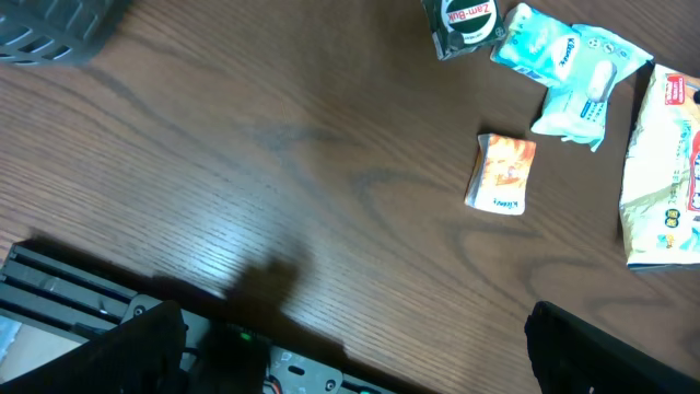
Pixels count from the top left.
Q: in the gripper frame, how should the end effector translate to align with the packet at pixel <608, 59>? 25.4 centimeters right and 4.2 centimeters up
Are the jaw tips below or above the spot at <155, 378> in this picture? above
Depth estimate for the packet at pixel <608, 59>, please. 34.9 centimeters
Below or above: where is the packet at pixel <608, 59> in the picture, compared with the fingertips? above
